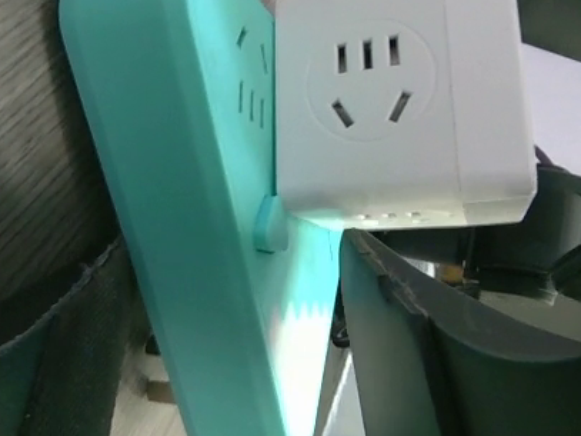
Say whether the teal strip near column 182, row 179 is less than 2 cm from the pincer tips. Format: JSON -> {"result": false}
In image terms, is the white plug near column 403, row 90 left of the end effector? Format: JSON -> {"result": false}
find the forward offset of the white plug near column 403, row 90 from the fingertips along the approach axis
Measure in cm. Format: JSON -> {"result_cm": 1.8}
